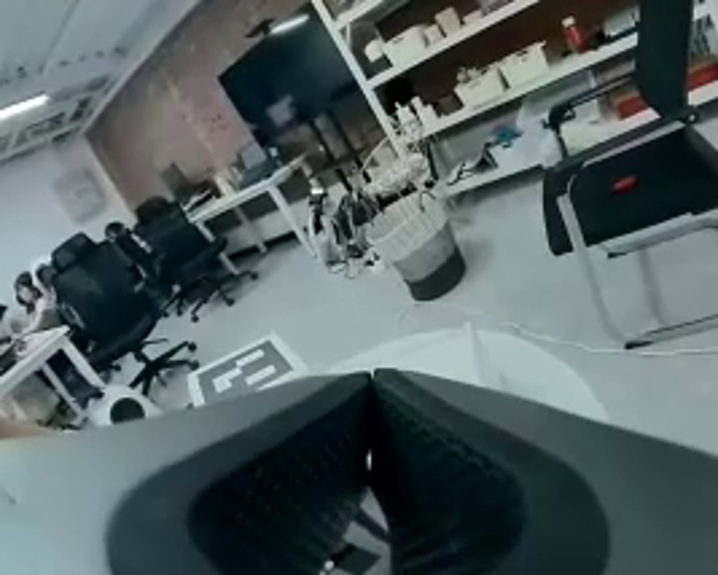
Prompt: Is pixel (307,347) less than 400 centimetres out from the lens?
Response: Yes

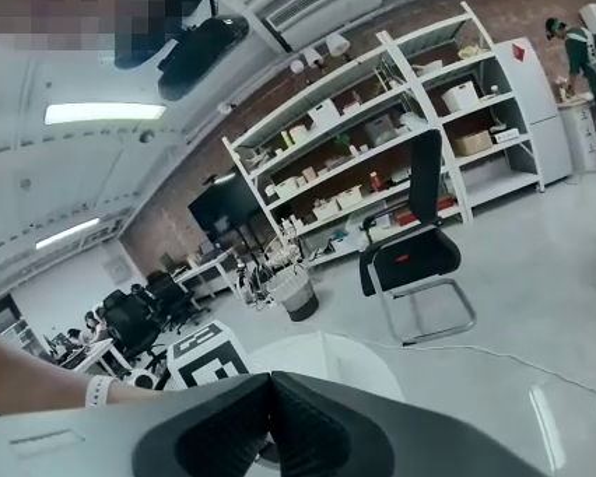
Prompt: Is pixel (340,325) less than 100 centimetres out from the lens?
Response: No

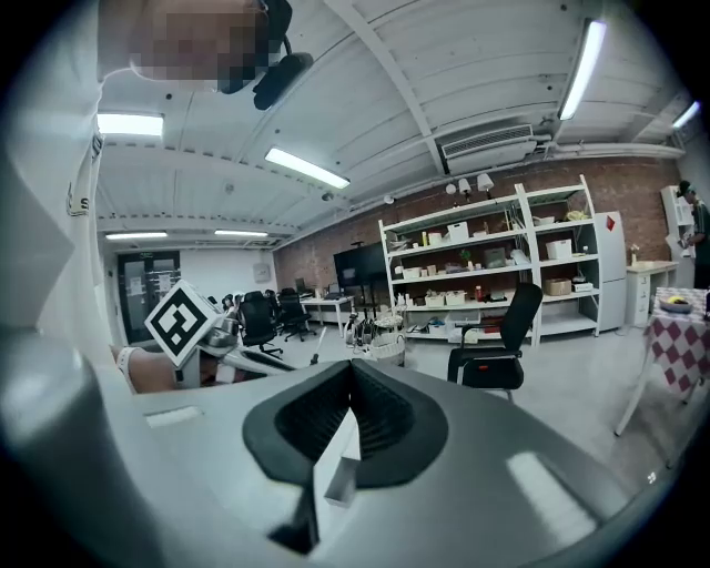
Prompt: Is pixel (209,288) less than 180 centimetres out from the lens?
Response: No

